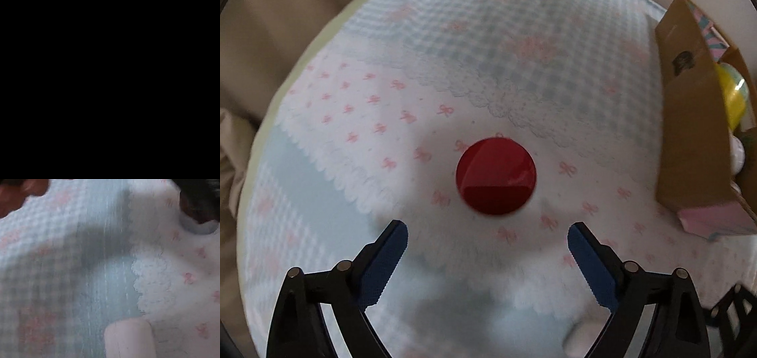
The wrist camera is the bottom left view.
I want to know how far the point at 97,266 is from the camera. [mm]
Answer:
Roughly 229 millimetres.
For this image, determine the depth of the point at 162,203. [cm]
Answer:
It's about 26.4 centimetres away.
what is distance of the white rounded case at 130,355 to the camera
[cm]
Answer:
16.7 centimetres or so.
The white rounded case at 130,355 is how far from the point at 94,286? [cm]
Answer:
Close to 8.3 centimetres.
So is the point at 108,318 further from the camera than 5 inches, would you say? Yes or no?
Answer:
Yes
